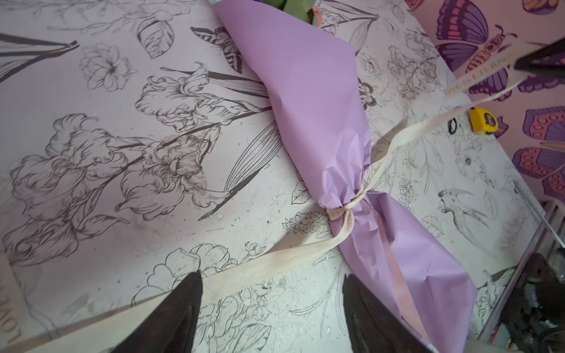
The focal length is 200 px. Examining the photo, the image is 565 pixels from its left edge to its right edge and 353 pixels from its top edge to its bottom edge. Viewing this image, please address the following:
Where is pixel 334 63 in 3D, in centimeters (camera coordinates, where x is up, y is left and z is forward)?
(12.7, -7.9, 24.8)

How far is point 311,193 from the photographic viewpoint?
262 mm

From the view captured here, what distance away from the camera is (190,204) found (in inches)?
8.93

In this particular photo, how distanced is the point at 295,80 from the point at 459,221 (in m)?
0.394

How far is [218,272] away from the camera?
8.47 inches

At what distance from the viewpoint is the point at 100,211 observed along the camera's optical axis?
0.198 m

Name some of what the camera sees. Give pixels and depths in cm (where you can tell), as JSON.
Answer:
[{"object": "fake flowers", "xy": [295, 6]}, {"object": "ribbon", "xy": [259, 264], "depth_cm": 23.1}, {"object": "bouquet", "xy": [305, 91], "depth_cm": 23.8}]

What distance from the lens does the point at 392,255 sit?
0.237 meters

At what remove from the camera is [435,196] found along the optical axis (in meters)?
0.365

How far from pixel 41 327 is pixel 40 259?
5.2 cm

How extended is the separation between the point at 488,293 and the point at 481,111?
0.375m

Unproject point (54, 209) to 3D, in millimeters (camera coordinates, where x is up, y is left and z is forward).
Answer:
(-33, 205, 187)

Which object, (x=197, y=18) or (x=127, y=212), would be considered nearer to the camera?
(x=127, y=212)

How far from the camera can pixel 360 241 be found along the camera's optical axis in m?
0.245

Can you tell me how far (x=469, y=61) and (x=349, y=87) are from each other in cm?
56.7

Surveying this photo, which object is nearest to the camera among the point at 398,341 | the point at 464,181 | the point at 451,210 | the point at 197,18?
the point at 398,341

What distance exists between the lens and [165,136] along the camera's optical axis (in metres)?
0.240

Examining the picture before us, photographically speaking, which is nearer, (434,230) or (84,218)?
(84,218)
